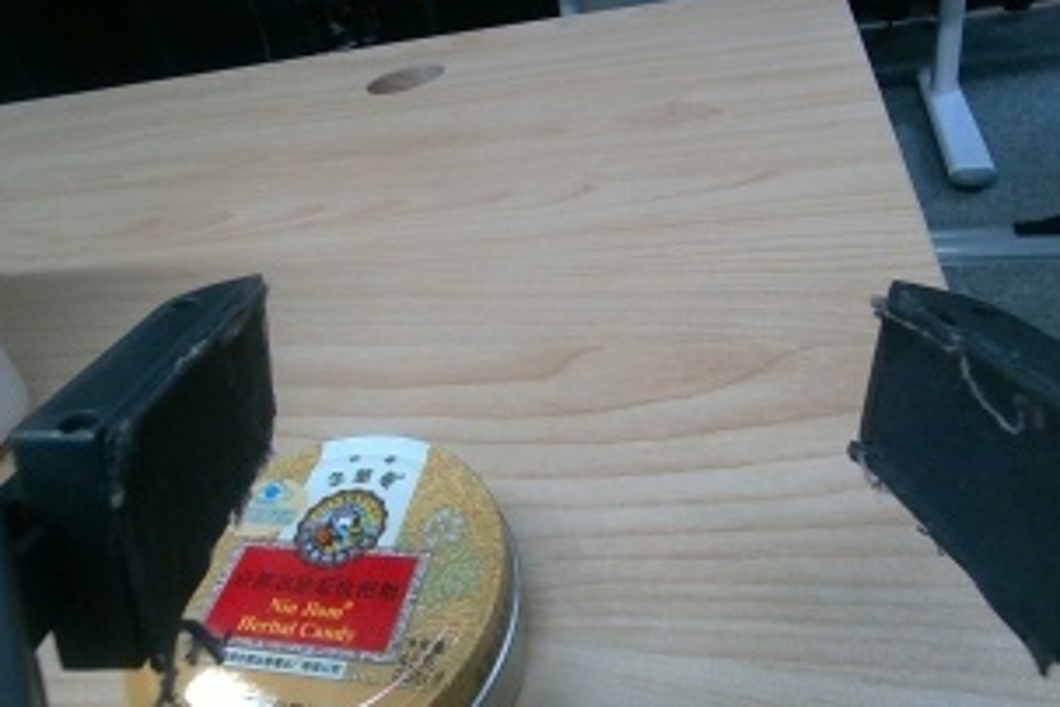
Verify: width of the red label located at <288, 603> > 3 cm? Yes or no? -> no
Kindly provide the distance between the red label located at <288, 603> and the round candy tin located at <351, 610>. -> 1.3 cm
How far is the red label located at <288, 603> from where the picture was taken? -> 13.4 cm
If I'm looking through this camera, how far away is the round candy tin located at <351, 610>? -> 13.0 cm
